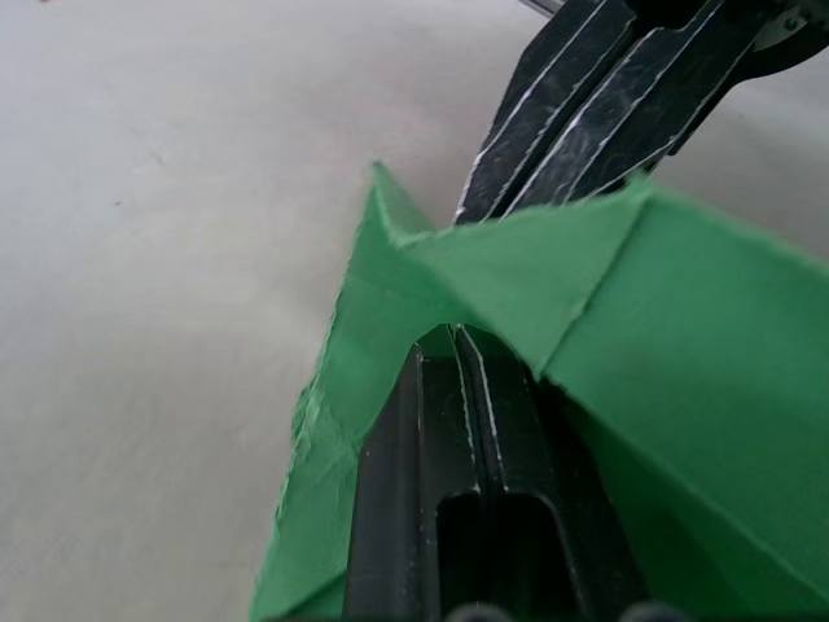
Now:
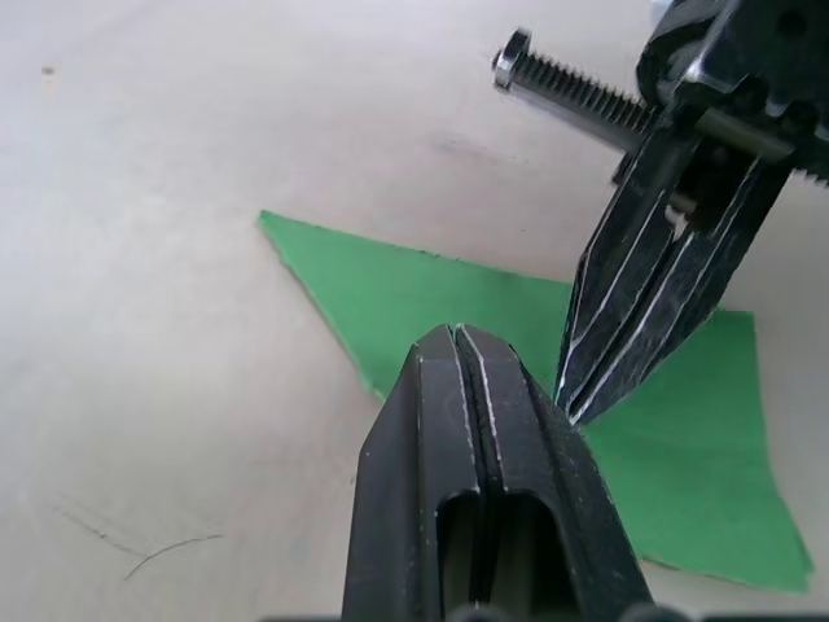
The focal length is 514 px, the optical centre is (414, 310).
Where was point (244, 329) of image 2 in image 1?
[246, 335]
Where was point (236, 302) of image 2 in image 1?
[241, 298]
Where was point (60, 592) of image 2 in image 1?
out of view
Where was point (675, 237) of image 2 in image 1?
moved
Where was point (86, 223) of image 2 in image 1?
[73, 179]
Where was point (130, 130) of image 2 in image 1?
[144, 72]
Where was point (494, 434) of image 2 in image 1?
on the gripper
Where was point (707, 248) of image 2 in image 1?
moved
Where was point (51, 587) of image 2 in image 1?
out of view
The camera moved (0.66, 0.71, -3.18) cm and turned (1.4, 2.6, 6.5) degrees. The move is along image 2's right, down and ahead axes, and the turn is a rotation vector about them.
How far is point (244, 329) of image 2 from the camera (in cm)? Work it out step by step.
Match in image 1: (246, 335)
Lens distortion: small
Corrected for the turn = (246, 335) rotated by (-1.4, -2.6, -6.5) degrees = (224, 369)
Disparity in y = 369 − 329 = 40 px
Pixels from centre = 369 − 310 = 59 px
Depth = (focal length × move down − pixels from centre × move ahead) ÷ disparity = (514 × 0.71 − 59 × (-3.18)) ÷ 40 = (364.94 − (-187.62)) ÷ 40 = 552.56 ÷ 40 = 13.8 cm
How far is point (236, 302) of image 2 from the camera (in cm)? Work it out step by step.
Match in image 1: (241, 298)
Lens distortion: small
Corrected for the turn = (241, 298) rotated by (-1.4, -2.6, -6.5) degrees = (215, 332)
Disparity in y = 332 − 302 = 30 px
Pixels from centre = 332 − 310 = 22 px
Depth = (focal length × move down − pixels from centre × move ahead) ÷ disparity = (514 × 0.71 − 22 × (-3.18)) ÷ 30 = (364.94 − (-69.96)) ÷ 30 = 434.9 ÷ 30 = 14.5 cm
